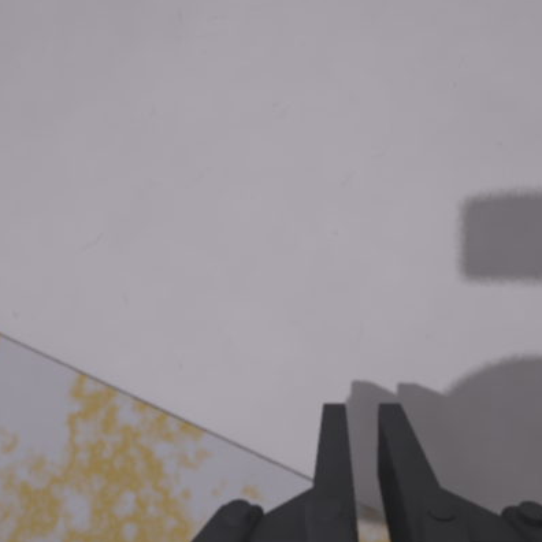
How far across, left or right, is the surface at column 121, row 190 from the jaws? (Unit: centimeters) 8.6 centimeters to the left to line up with the surface at column 121, row 190.
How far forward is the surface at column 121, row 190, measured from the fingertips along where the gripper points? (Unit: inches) Roughly 2.4 inches ahead of the tips.
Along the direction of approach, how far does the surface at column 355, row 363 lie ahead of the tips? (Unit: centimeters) Approximately 2.4 centimeters.
